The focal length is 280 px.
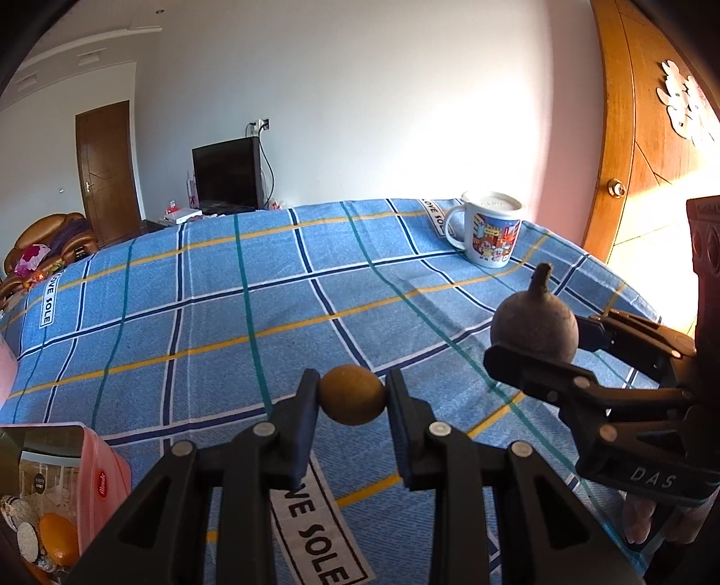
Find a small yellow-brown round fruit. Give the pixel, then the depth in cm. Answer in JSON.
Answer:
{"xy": [352, 395], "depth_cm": 10.3}

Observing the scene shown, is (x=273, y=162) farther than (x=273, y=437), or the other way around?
(x=273, y=162)

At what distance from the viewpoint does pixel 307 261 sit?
327mm

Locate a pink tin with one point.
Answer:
[97, 477]

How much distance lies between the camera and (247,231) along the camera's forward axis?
1.061ft

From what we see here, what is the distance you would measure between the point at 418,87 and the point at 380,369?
116.5 cm

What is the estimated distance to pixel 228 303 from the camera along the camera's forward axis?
0.269m

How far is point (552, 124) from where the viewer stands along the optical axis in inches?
24.48

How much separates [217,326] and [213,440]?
0.122 metres

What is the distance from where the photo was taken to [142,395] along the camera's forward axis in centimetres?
16.3

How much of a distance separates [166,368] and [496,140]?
3.791 feet

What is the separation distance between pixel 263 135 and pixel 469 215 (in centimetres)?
152.8

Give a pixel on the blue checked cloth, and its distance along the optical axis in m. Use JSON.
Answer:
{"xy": [189, 324], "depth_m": 0.239}

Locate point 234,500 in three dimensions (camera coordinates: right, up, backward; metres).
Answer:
(-0.027, -0.045, -0.048)

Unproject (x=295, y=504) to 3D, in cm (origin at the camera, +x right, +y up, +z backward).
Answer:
(-3.0, -10.5, -11.8)

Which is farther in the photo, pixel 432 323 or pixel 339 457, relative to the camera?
pixel 432 323

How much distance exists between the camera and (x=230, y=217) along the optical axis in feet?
1.080

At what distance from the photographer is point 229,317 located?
251 mm

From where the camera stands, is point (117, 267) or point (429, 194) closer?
point (117, 267)

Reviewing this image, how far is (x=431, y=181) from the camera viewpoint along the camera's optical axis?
3.401 feet
